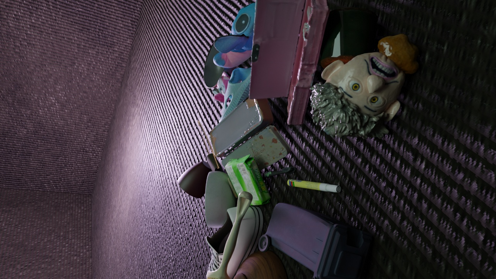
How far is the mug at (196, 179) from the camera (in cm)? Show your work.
Opposite edges: (203, 161), (193, 197)
Real size parallel to the image plane: about 10.9 cm
Size in the image = sqrt((203 - 193)^2 + (197 - 161)^2) = 37 px
Focal length: about 360 px
Distance = focal length * real size / size in the image = 360 * 10.9 / 37 = 106.1 cm
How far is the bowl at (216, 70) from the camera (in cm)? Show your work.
Opposite edges: (211, 46), (231, 71)
Real size parallel to the image plane: about 9.2 cm
Size in the image = sqrt((231 - 211)^2 + (71 - 46)^2) = 32 px
Distance = focal length * real size / size in the image = 360 * 9.2 / 32 = 103.5 cm
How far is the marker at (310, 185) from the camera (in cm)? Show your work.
Opposite edges: (287, 182), (341, 189)
Real size parallel to the image plane: about 9.9 cm
Size in the image = sqrt((341 - 287)^2 + (189 - 182)^2) = 54 px
Distance = focal length * real size / size in the image = 360 * 9.9 / 54 = 66.0 cm
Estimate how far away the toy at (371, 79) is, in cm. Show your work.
Opposite edges: (314, 122), (417, 48)
Real size parallel to the image plane: about 18.2 cm
Size in the image = sqrt((417 - 314)^2 + (122 - 48)^2) = 127 px
Distance = focal length * real size / size in the image = 360 * 18.2 / 127 = 51.6 cm
